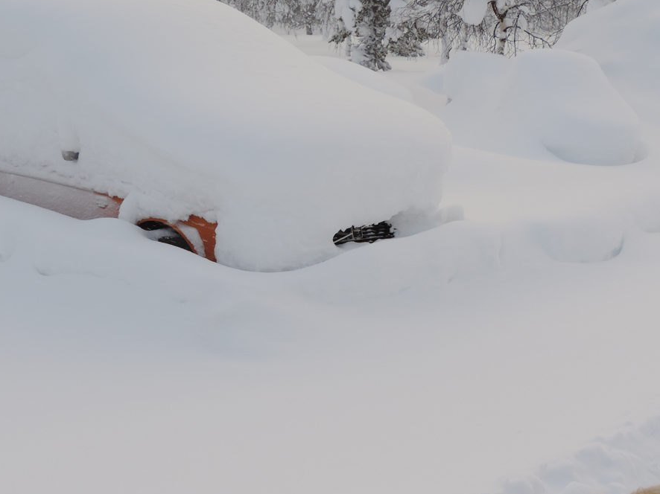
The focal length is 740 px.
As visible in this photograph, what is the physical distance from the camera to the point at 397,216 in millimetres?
5721

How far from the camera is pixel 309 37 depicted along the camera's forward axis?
36247 millimetres

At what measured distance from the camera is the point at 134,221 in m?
5.00

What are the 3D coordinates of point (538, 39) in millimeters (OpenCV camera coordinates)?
(5049, -5001, 18144)

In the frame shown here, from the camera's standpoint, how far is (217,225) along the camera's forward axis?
15.8 ft

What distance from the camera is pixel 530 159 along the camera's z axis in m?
9.02

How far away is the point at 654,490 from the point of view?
239cm

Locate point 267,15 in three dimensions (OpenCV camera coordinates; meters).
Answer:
(-3.12, -11.61, 37.97)

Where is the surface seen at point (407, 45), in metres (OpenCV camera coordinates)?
(2.44, -6.32, 23.56)

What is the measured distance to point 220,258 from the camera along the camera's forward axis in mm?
4838

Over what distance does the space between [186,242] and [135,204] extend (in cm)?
42

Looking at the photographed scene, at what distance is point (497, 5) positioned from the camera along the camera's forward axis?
15919mm

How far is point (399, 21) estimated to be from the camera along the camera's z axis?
17725 millimetres
